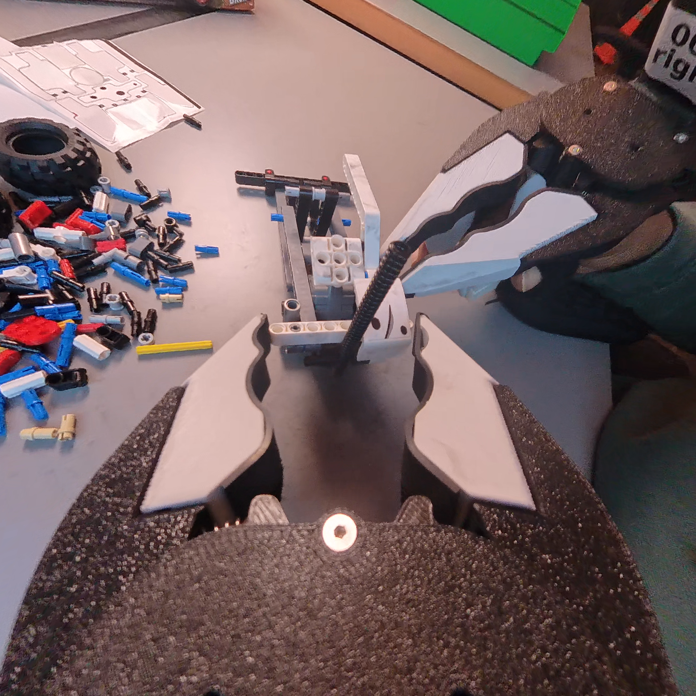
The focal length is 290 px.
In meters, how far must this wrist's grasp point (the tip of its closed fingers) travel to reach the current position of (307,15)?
0.576

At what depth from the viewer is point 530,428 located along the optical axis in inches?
3.06

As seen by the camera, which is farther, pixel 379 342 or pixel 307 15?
pixel 307 15

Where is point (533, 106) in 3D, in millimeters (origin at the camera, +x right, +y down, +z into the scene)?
(100, -130, 158)

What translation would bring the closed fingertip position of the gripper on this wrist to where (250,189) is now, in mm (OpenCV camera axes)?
(-84, -122, 99)

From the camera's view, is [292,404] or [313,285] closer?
[313,285]

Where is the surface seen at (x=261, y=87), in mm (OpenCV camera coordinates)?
(-97, -291, 326)

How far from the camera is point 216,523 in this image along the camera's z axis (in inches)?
2.44

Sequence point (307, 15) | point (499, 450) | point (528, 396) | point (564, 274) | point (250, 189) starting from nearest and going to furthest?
1. point (499, 450)
2. point (528, 396)
3. point (250, 189)
4. point (564, 274)
5. point (307, 15)

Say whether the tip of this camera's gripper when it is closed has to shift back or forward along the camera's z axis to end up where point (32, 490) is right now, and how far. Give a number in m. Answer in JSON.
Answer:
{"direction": "back", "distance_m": 0.021}

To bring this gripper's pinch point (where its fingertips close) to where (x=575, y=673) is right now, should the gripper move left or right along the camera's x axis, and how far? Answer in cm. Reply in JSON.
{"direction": "right", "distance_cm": 3.0}

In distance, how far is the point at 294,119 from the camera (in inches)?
12.39

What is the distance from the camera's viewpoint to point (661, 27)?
12.6 centimetres

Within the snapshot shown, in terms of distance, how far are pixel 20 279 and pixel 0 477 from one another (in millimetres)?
108

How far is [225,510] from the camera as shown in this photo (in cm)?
6.2

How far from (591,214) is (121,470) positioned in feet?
0.657

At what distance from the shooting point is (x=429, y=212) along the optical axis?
153mm

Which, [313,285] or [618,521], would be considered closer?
[313,285]

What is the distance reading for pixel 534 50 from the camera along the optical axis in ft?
1.611

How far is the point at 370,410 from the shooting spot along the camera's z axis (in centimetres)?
19.1

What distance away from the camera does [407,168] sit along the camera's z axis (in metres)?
0.329

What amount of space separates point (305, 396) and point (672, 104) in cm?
23.6

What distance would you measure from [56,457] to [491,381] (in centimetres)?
19.5

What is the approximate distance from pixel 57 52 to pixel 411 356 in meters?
0.400

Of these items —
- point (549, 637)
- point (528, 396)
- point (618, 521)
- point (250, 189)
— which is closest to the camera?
point (549, 637)

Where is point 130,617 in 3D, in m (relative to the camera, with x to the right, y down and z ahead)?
(-0.032, 0.039, 0.043)

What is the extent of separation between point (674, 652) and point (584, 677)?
193mm
